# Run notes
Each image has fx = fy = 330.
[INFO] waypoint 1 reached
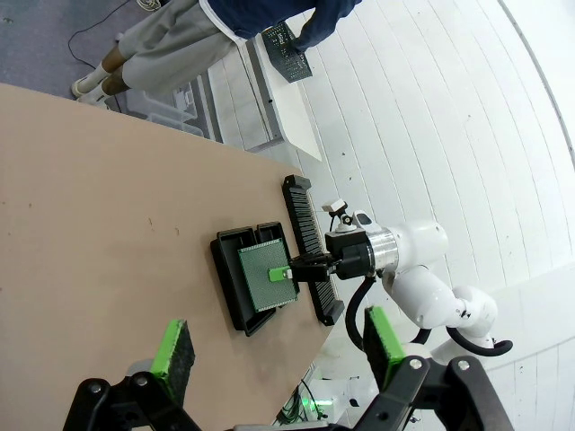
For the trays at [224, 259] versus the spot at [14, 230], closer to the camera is the spot at [14, 230].
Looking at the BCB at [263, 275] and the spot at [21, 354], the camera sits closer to the spot at [21, 354].
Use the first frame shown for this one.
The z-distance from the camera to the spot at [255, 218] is 76.3 cm.
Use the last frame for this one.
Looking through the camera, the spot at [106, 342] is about 30.9 cm away.
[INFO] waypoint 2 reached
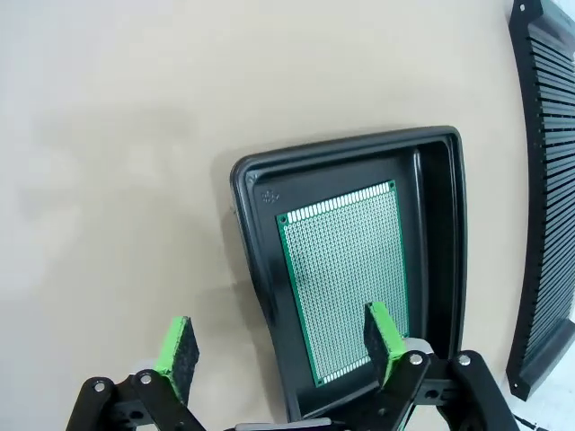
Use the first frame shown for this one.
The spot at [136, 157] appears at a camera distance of 44.0 cm.
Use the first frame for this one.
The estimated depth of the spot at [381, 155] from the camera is 198.4 cm.
